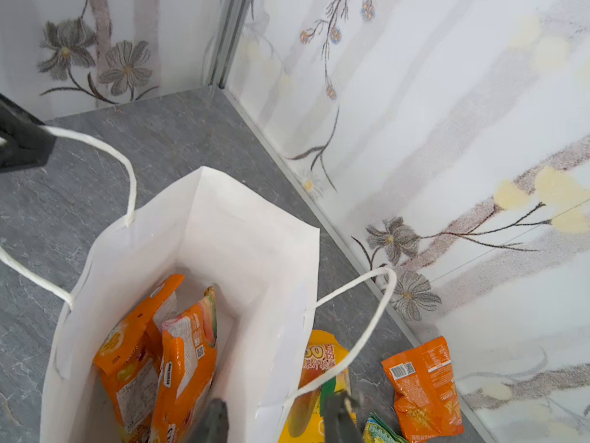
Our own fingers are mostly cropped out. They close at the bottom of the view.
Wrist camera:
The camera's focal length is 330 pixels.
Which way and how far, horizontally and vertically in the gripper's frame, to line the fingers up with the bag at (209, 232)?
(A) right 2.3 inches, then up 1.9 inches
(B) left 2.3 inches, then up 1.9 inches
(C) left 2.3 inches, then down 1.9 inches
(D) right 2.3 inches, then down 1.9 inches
C
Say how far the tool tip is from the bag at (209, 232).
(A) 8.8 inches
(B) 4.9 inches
A
